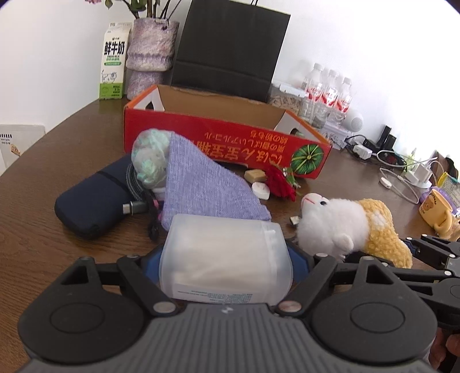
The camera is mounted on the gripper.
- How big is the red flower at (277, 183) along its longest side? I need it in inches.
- 2 in.
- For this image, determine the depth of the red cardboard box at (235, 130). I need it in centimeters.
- 29 cm.
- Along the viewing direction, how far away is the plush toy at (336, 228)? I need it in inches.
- 6 in.
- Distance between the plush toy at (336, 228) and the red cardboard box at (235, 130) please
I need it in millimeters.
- 192 mm.
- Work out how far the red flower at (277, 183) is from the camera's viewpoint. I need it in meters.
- 0.28 m.
